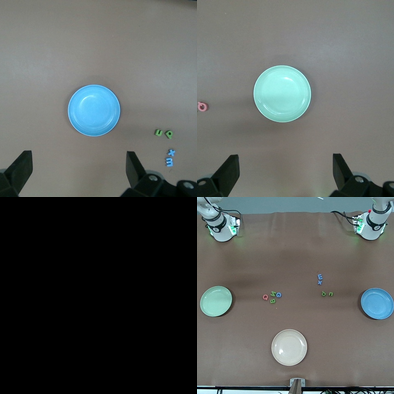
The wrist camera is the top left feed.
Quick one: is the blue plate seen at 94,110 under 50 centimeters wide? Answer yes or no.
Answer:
yes
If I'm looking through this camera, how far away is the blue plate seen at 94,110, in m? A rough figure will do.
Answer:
about 0.63 meters
